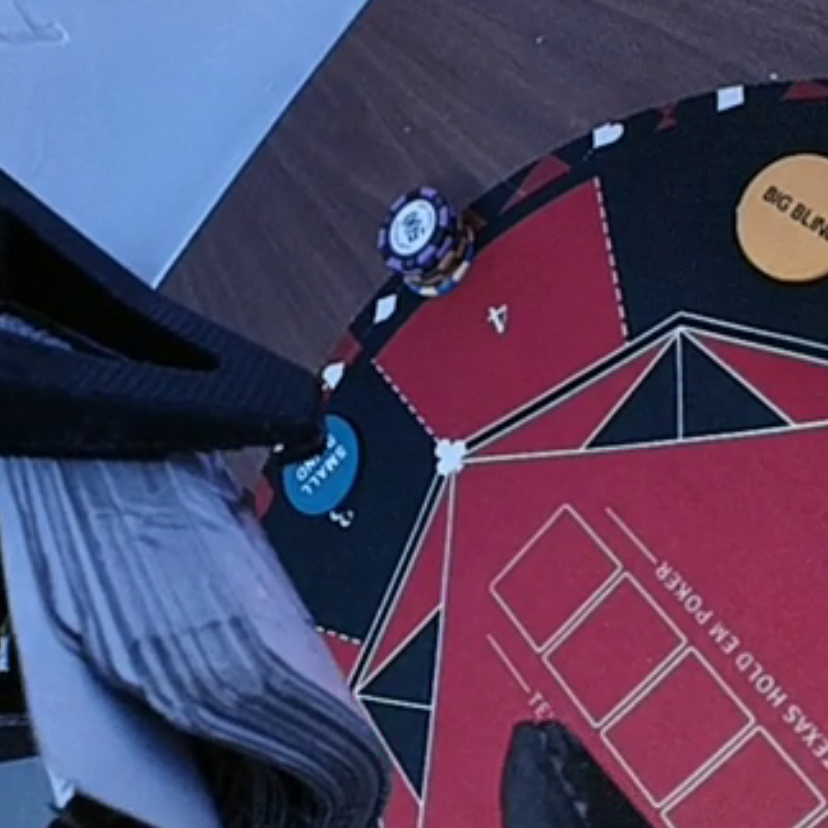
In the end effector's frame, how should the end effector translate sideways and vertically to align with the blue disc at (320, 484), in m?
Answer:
left: 0.006 m, then down: 0.151 m
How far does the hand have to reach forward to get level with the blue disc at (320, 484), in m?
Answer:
~0.272 m
